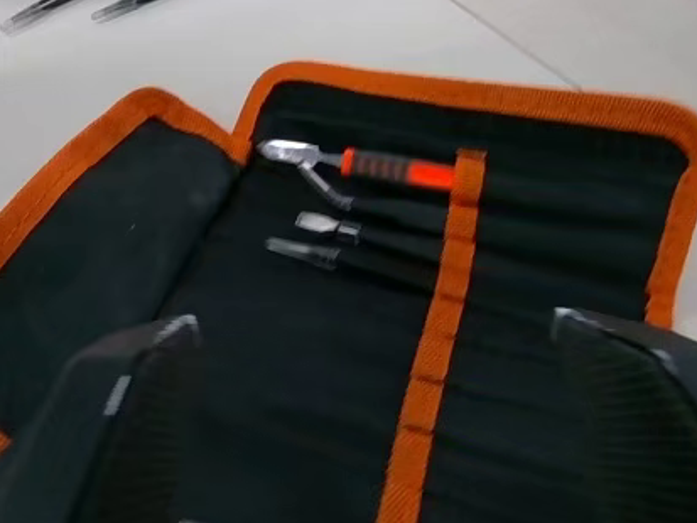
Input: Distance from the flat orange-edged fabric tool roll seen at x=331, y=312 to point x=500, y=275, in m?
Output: 0.056 m
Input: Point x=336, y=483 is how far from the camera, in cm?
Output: 17.5 cm
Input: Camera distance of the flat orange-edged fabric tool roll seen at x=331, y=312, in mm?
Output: 212 mm
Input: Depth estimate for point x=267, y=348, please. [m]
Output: 0.203 m
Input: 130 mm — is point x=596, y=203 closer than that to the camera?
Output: nope
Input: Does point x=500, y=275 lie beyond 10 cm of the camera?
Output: yep
